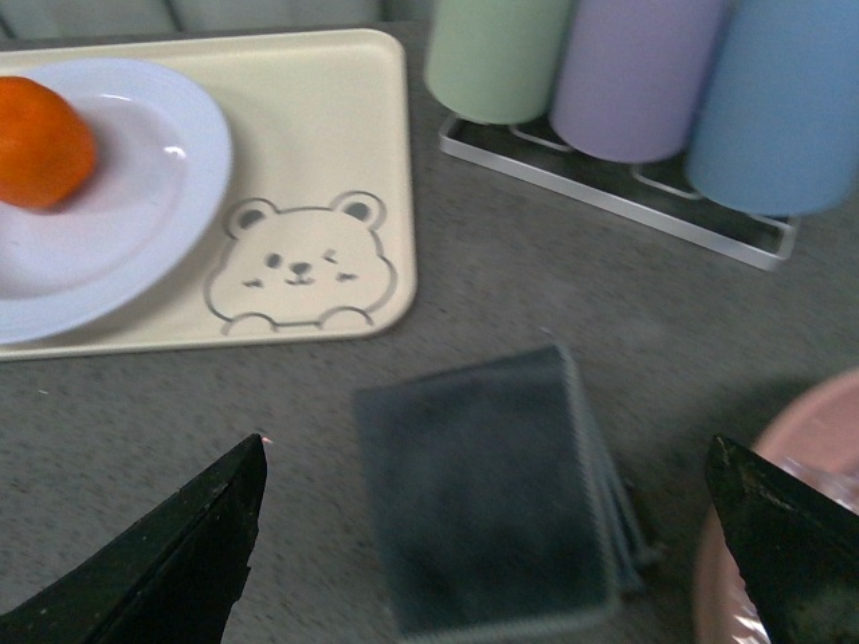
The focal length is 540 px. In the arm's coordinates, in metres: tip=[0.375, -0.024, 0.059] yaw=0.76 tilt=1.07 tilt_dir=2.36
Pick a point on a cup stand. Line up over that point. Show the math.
Cup stand: pixel (651, 193)
Going straight down, the gripper lands at: (465, 566)
Gap right in the picture ≈ 0.123 m
Gap up in the picture ≈ 0.217 m
Picture right, in the arm's axes = (cos(yaw), sin(yaw)) = (cos(0.76), sin(0.76)) = (0.725, 0.689)
Picture up, in the arm's axes = (-sin(yaw), cos(yaw)) = (-0.689, 0.725)
Move = gap right · picture right + gap up · picture up = 0.123 · (0.725, 0.689) + 0.217 · (-0.689, 0.725) = (-0.060, 0.242) m
Target = tip + move = (0.375, -0.024) + (-0.060, 0.242) = (0.315, 0.218) m
Length of the move = √((-0.060)² + 0.242²) = 0.249 m
Lined up before moving (within 0.02 m)? 0.249 ≥ 0.02, so no
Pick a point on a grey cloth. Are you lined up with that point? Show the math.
Grey cloth: pixel (505, 522)
Going straight down, the gripper lands at: (465, 566)
Gap right in the picture ≈ 0.019 m
Gap up in the picture ≈ 0.019 m
Picture right, in the arm's axes = (cos(yaw), sin(yaw)) = (cos(0.76), sin(0.76)) = (0.725, 0.689)
Picture up, in the arm's axes = (-sin(yaw), cos(yaw)) = (-0.689, 0.725)
Move = gap right · picture right + gap up · picture up = 0.019 · (0.725, 0.689) + 0.019 · (-0.689, 0.725) = (0.001, 0.027) m
Target = tip + move = (0.375, -0.024) + (0.001, 0.027) = (0.376, 0.003) m
Length of the move = √(0.001² + 0.027²) = 0.027 m
Lined up (within 0.02 m)? 0.027 ≥ 0.02, so no
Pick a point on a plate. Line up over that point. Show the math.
Plate: pixel (75, 260)
Going straight down, the gripper lands at: (465, 566)
Gap right in the picture ≈ -0.242 m
Gap up in the picture ≈ 0.176 m
Picture right, in the arm's axes = (cos(yaw), sin(yaw)) = (cos(0.76), sin(0.76)) = (0.725, 0.689)
Picture up, in the arm's axes = (-sin(yaw), cos(yaw)) = (-0.689, 0.725)
Move = gap right · picture right + gap up · picture up = -0.242 · (0.725, 0.689) + 0.176 · (-0.689, 0.725) = (-0.297, -0.039) m
Target = tip + move = (0.375, -0.024) + (-0.297, -0.039) = (0.078, -0.063) m
Length of the move = √((-0.297)² + (-0.039)²) = 0.300 m
Lined up before moving (within 0.02 m)? 0.300 ≥ 0.02, so no
